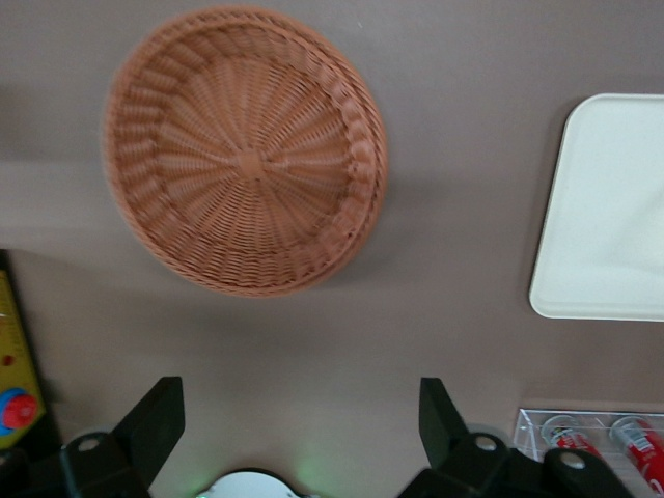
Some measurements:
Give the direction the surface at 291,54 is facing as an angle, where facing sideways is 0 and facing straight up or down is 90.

32°

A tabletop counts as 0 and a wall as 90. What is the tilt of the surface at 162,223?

57°

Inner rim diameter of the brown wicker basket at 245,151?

27.4 centimeters

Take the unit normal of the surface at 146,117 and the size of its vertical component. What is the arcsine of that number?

34°

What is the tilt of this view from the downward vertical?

21°

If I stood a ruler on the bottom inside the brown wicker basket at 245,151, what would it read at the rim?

4.8 centimeters

